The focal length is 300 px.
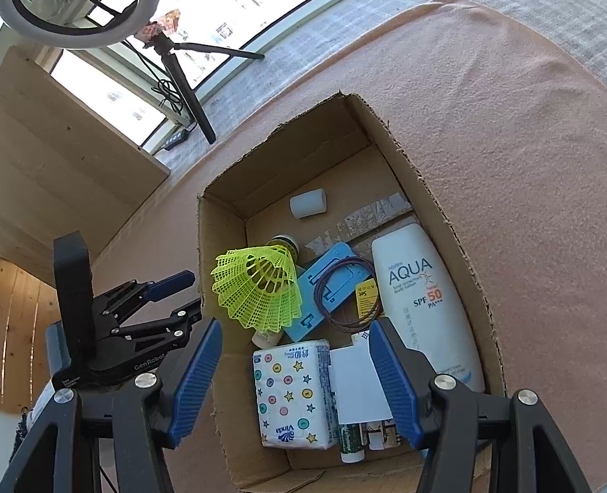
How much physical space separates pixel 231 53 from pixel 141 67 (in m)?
0.167

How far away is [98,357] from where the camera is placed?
17.4cm

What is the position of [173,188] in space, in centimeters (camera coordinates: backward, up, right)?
(-43.9, 9.3, -20.7)

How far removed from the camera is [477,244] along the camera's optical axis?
0.180m

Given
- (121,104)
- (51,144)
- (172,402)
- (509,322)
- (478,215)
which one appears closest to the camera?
(172,402)

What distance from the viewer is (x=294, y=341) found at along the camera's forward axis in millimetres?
203

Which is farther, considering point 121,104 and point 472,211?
point 121,104

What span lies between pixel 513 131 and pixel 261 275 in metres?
0.228

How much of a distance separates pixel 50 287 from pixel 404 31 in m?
1.063

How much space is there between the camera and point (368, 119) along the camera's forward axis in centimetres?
20.6

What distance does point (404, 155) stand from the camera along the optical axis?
16.0cm

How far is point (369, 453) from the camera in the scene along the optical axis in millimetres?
162

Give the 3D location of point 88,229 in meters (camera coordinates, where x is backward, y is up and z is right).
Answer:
(-0.516, 0.037, -0.458)

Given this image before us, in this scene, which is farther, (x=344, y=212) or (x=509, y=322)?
(x=344, y=212)

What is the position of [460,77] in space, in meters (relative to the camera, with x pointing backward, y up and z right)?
(-0.224, 0.161, 0.152)

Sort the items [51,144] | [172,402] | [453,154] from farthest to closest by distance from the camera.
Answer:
[51,144], [453,154], [172,402]

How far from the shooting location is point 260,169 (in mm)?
258

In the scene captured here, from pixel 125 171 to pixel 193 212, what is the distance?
198 millimetres

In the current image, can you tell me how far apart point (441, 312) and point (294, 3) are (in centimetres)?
57.1

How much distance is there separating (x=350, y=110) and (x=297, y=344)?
181 millimetres

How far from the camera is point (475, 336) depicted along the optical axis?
5.50 inches

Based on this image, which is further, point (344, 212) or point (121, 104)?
point (121, 104)

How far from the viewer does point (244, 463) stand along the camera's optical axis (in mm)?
159
